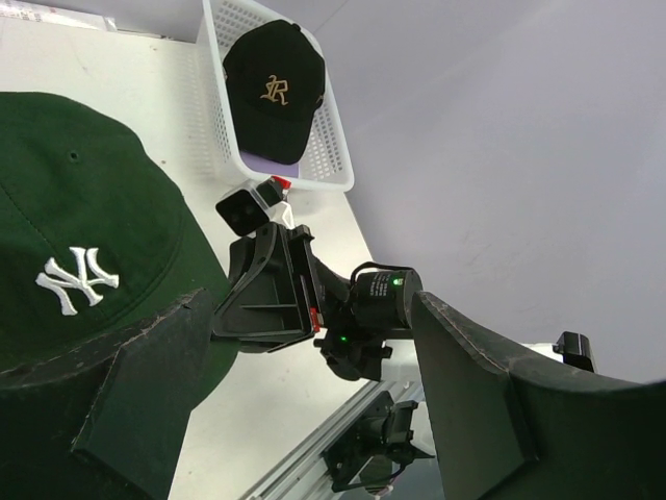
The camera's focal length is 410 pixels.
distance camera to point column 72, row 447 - 69 mm
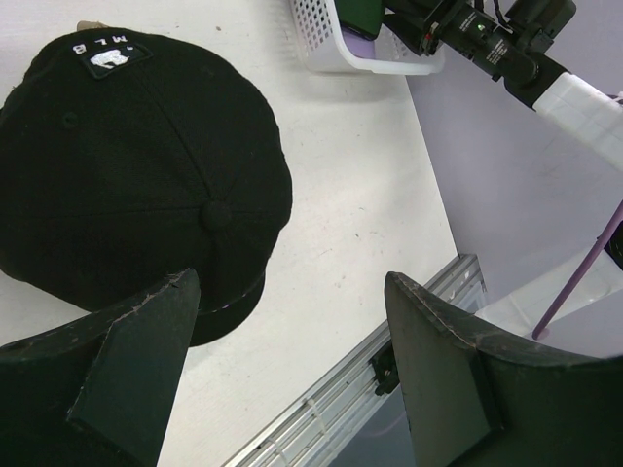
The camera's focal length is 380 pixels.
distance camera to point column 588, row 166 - 637 mm
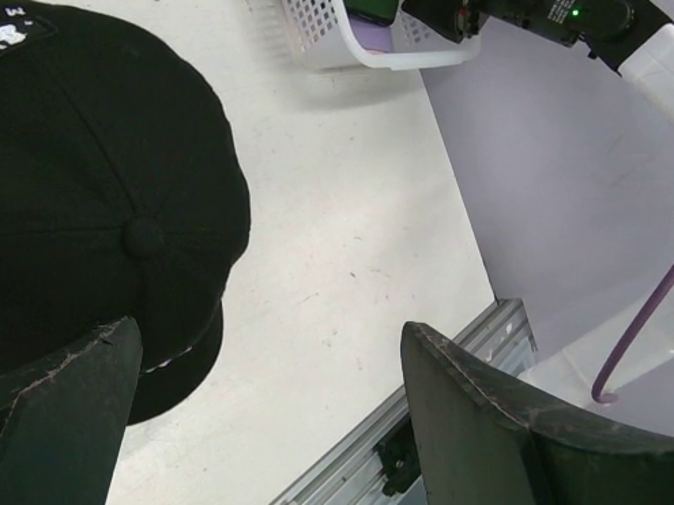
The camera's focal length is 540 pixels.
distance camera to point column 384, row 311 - 656 mm
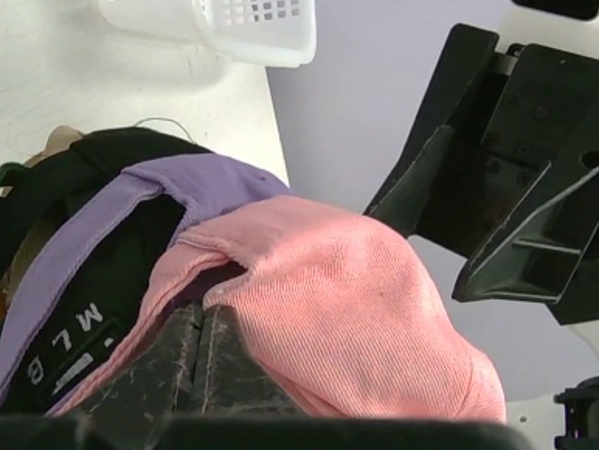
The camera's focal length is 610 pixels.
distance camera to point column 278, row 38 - 641 mm
